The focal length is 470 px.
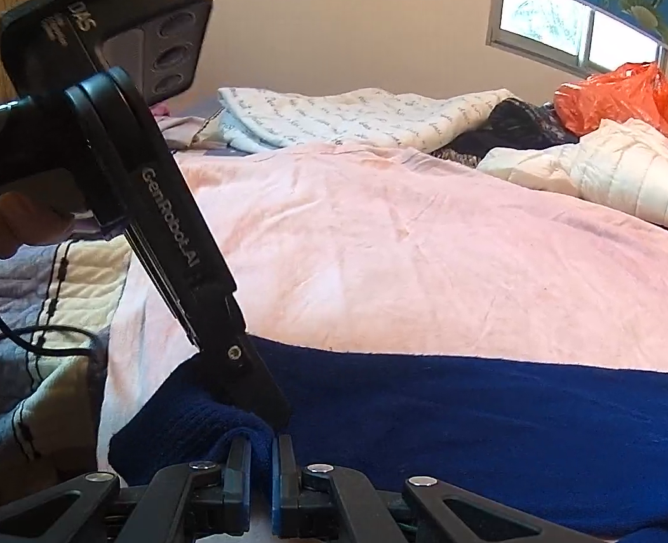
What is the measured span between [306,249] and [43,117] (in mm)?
263

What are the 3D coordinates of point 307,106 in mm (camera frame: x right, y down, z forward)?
(-50, -373, 1021)

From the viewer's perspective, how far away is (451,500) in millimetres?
81

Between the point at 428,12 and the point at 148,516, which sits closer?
the point at 148,516

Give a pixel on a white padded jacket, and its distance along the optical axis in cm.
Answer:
(613,170), 77.7 cm

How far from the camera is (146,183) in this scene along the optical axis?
0.448 feet

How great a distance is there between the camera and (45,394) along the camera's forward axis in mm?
279

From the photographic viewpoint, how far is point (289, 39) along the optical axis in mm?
1908

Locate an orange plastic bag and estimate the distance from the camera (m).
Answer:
[620,94], 0.999 m

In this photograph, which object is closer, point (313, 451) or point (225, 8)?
point (313, 451)

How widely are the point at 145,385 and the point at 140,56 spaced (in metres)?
0.168

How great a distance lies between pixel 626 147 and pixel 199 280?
0.949 metres

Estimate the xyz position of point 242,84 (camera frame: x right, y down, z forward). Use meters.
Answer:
(-0.382, -0.849, 1.976)

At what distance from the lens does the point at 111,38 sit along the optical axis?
0.465 ft

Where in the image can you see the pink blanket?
(429,265)

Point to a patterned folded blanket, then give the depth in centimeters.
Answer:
(353, 113), 103.0 centimeters

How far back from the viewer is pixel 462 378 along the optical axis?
260 mm

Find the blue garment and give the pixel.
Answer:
[493, 424]

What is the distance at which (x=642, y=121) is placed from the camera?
2.923 feet

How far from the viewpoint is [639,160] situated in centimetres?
76.2

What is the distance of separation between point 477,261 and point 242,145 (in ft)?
1.820

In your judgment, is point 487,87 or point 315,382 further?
point 487,87
